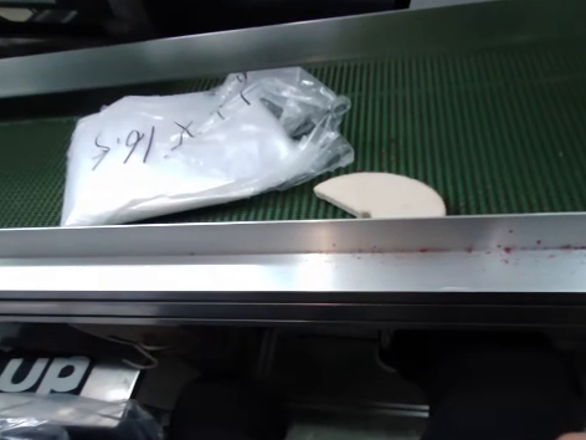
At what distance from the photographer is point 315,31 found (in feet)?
1.61

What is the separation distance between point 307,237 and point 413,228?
6.8 centimetres

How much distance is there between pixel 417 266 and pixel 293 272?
0.256 ft

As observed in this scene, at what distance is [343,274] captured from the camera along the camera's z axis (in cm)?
24.5

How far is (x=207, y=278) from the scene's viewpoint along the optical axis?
0.853 feet

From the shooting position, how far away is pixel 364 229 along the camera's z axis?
25.7 centimetres

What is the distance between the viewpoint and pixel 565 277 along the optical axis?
21.4cm

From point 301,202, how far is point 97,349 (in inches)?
15.94

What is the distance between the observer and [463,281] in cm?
22.7

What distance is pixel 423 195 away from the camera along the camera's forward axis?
0.27m

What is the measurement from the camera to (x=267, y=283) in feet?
0.83

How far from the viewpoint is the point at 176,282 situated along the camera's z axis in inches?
10.38

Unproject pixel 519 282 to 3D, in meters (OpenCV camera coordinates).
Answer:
(0.131, 0.046, 0.218)

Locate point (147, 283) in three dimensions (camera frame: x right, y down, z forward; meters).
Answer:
(-0.098, 0.056, 0.266)

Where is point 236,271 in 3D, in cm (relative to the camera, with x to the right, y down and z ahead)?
(-3.7, 4.4, 25.9)

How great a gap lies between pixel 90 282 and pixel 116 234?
48 mm

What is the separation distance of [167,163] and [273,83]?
107mm

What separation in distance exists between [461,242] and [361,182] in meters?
0.09
